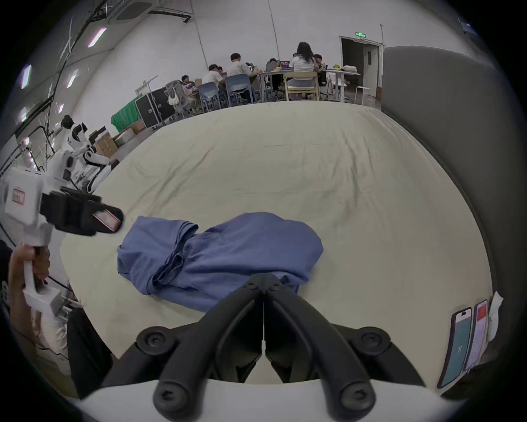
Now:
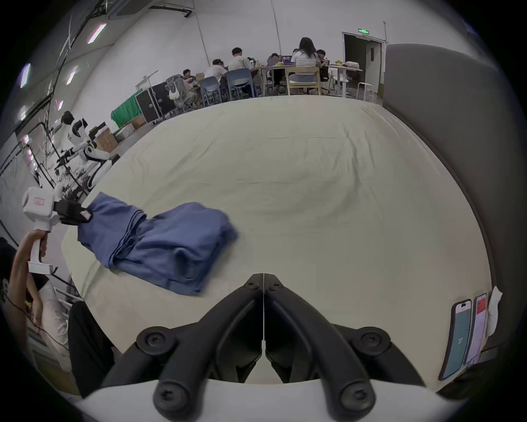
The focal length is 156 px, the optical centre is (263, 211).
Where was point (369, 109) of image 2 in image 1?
[367, 113]
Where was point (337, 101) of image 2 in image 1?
[335, 106]
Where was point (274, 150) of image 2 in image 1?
[272, 158]
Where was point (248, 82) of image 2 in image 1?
[247, 87]
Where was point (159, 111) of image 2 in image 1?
[159, 116]
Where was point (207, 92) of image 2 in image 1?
[206, 98]
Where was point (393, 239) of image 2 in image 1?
[393, 248]
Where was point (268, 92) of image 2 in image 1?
[267, 98]
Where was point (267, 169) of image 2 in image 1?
[265, 178]
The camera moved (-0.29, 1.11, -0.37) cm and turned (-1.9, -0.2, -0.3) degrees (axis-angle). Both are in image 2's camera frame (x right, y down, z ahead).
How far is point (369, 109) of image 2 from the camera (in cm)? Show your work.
Match in image 1: (367, 113)
Lens distortion: too large to triangulate
Estimated depth: about 66.1 cm
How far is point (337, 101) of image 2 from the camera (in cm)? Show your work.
Match in image 1: (335, 106)
Lens distortion: too large to triangulate
Estimated depth: about 76.0 cm
